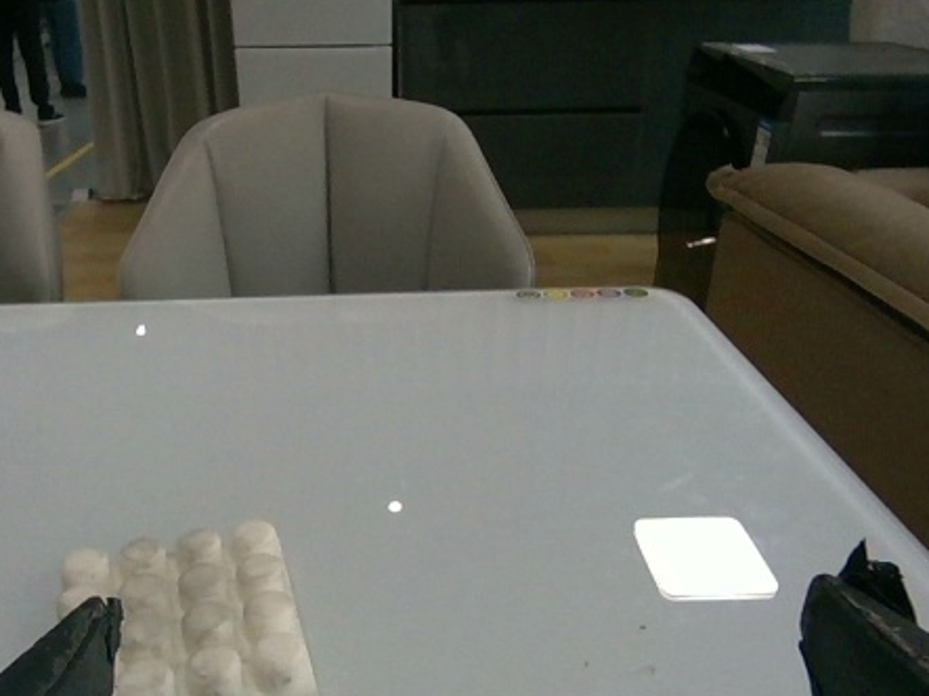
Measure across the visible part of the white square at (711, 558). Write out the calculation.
Physical span ~ 7.1 cm
Edges: (647, 560), (760, 557)
Apparent span = sqrt((760 - 647)**2 + (560 - 557)**2) = 113 px
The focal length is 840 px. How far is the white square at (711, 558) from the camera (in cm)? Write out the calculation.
Distance from the camera = focal length * physical span / apparent span = 840 * 7.1 / 113 = 52.8 cm
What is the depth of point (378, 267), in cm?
103.3
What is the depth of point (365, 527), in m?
0.545
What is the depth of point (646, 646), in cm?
45.3
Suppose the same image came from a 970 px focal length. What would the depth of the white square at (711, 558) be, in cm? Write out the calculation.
Distance from the camera = focal length * physical span / apparent span = 970 * 7.1 / 113 = 60.9 cm
